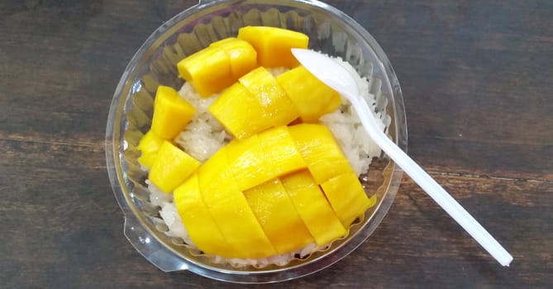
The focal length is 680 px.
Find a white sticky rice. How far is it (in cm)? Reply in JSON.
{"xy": [217, 137], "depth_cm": 35.7}
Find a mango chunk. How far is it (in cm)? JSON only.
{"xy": [232, 210], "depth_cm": 32.6}
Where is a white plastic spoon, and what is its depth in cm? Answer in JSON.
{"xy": [393, 151], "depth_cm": 34.2}
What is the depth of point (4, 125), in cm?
38.8
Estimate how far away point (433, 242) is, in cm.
37.4
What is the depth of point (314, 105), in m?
0.342
